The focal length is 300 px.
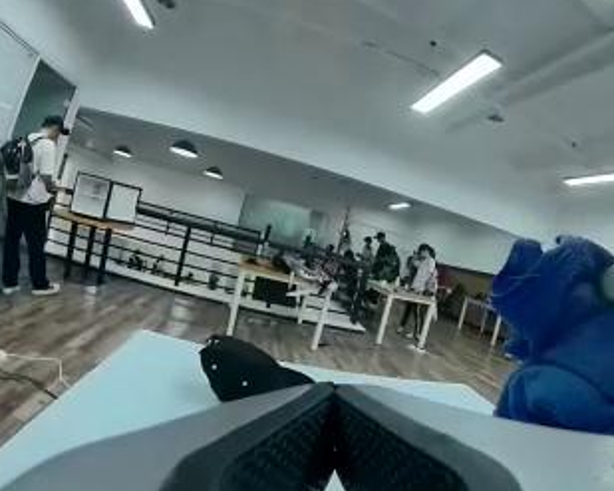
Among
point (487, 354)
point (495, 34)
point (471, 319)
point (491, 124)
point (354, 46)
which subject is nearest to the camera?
point (495, 34)

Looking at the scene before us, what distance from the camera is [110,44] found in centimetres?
348.4

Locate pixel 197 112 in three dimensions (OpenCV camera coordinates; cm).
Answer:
(-153.5, -183.3, 385.8)

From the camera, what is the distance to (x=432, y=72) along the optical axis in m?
2.534

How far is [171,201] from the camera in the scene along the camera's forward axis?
6365 mm

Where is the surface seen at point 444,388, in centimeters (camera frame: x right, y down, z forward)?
(50.9, 54.6, 100.2)

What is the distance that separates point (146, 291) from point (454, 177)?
15.879ft

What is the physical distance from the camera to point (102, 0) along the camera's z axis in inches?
106.14

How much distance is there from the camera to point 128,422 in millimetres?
461

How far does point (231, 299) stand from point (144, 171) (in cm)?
403.7

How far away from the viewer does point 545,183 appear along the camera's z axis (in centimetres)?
478.5

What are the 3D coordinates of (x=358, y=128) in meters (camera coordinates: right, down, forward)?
(0.747, -1.737, 4.189)

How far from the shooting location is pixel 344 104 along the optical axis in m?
4.116

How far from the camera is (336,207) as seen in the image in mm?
6175

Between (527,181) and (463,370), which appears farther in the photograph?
(527,181)

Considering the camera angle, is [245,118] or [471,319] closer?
[245,118]

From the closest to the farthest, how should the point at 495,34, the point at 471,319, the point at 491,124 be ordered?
the point at 495,34 → the point at 491,124 → the point at 471,319

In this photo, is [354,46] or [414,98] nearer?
[354,46]

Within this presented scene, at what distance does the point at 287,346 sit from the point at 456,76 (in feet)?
10.161

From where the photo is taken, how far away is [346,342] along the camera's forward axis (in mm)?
3721

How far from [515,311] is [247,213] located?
6099mm

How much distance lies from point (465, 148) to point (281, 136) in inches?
119.85

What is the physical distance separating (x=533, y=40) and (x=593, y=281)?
3.614 meters
